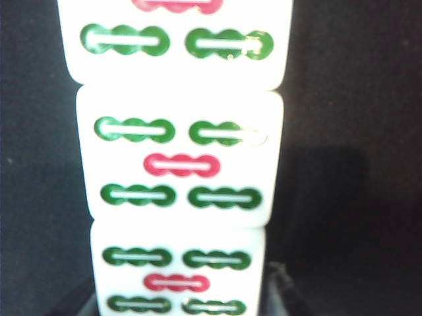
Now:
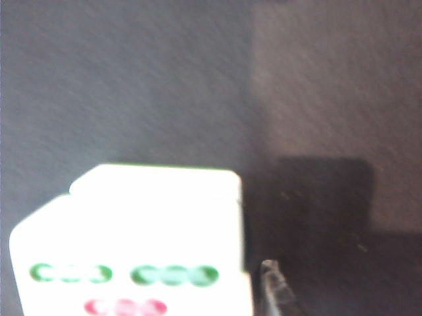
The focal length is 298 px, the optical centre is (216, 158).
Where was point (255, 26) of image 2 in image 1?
out of view
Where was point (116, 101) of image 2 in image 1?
out of view
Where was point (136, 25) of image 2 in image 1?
out of view
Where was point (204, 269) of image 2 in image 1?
moved
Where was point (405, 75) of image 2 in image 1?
out of view
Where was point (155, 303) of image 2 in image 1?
out of view
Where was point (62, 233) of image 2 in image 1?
out of view
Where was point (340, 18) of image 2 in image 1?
out of view
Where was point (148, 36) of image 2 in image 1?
out of view
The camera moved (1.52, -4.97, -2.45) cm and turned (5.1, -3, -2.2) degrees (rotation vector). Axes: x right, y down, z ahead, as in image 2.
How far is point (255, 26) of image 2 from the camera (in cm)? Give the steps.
Same point in image 1: out of view, so can't triangulate
Depth by eye ~ 8.8 cm
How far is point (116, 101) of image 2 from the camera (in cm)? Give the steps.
Same point in image 1: out of view, so can't triangulate
Depth by eye ~ 9.6 cm
